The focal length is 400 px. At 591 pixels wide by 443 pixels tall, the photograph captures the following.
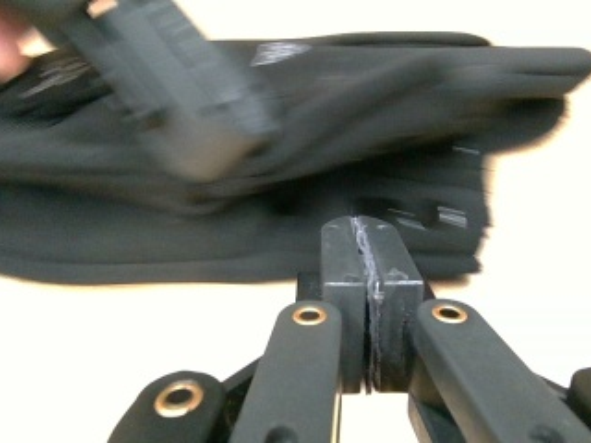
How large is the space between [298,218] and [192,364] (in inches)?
2.25

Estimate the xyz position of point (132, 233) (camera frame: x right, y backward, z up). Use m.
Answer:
(-0.059, -0.149, -0.004)

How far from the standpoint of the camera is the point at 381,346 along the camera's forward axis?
0.246 feet

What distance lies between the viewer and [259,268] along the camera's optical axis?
0.135m

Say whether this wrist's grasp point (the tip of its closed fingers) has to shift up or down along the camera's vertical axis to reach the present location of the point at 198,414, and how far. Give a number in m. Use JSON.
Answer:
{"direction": "down", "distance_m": 0.019}

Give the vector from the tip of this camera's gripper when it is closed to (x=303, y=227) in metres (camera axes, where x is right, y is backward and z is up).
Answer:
(-0.013, -0.028, 0.004)

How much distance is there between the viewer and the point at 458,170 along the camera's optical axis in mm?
138

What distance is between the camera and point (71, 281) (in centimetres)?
14.6

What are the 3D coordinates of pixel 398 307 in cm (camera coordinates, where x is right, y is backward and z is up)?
(1.9, -7.3, -1.6)

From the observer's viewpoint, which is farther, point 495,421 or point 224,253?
point 224,253

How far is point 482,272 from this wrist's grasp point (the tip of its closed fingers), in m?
0.045

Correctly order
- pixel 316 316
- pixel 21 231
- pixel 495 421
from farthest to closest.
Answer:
1. pixel 21 231
2. pixel 316 316
3. pixel 495 421

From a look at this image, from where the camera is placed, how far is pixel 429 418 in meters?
0.066

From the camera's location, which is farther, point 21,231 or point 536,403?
point 21,231

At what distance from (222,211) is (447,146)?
0.083 meters

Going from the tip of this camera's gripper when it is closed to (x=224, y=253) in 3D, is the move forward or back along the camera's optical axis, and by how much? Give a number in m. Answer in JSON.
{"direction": "forward", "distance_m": 0.029}

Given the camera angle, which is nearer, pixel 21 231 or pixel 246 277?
pixel 246 277

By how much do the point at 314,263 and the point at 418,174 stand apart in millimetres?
49

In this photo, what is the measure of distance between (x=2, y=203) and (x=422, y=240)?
0.162 metres

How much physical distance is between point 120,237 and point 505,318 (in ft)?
0.431

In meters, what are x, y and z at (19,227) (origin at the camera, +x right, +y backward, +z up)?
(-0.105, -0.160, -0.003)

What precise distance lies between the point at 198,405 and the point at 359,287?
3.4 centimetres

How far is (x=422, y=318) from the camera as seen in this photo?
0.065 m

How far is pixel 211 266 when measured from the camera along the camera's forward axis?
0.140 m

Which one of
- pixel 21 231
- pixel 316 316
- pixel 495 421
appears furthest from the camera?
pixel 21 231

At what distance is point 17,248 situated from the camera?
0.156m

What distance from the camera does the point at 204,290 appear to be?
0.449 feet
